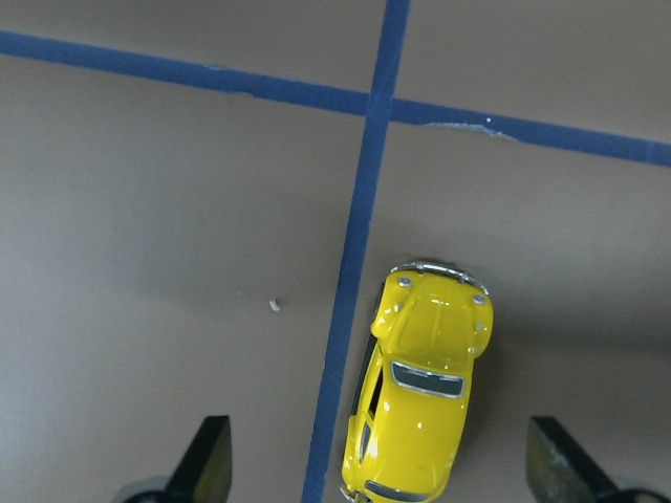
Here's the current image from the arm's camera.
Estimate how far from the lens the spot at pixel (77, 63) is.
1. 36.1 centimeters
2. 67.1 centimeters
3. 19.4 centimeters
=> 3
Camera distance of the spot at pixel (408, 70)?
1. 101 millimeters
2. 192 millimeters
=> 2
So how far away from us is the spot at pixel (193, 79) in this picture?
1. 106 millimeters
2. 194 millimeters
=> 2
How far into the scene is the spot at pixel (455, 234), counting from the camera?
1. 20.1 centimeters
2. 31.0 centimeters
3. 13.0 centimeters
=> 1
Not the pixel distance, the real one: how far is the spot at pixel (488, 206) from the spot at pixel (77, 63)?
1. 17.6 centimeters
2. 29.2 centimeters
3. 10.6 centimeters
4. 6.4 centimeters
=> 1
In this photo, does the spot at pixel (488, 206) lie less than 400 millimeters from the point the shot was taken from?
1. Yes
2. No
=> 1
